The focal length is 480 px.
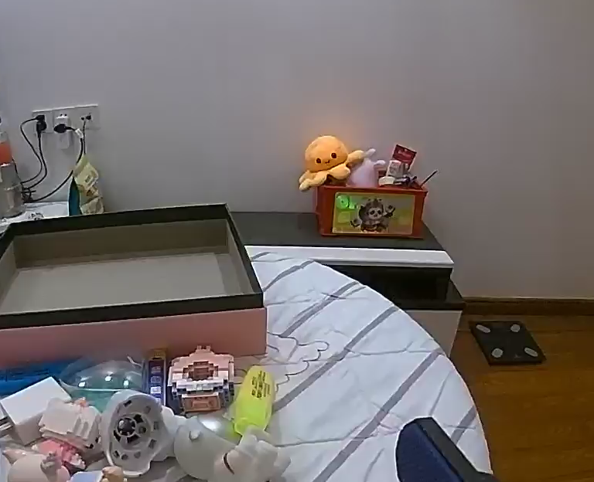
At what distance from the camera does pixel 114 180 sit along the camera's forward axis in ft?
5.037

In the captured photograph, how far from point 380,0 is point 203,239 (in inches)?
46.62

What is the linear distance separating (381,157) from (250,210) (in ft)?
1.568

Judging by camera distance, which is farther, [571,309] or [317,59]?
[571,309]

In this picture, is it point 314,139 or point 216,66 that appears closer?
point 216,66

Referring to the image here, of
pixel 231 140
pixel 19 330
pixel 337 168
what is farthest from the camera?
pixel 231 140

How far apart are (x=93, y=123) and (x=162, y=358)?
1.324 metres

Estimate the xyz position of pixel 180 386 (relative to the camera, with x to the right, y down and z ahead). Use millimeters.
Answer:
(-83, 106, 329)

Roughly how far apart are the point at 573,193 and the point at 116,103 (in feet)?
5.631

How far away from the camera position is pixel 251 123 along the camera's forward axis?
150.7 cm

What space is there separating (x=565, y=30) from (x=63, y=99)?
5.919 ft

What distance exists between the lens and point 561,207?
1.684m

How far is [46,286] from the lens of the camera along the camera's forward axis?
0.480m

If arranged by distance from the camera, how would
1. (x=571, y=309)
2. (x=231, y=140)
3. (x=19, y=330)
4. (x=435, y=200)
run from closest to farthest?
(x=19, y=330), (x=231, y=140), (x=435, y=200), (x=571, y=309)

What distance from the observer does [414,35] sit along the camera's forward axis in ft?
4.713

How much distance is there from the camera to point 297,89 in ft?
4.850

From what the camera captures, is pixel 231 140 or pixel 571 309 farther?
pixel 571 309

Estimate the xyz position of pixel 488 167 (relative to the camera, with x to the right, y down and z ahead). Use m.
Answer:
(0.696, -0.271, 1.613)

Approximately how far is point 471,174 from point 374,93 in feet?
1.474

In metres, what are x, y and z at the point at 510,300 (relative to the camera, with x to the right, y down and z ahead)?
(0.881, 0.215, 1.808)

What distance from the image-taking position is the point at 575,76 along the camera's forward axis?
1498 mm

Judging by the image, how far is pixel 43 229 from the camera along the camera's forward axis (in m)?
0.526

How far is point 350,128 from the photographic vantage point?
1537mm
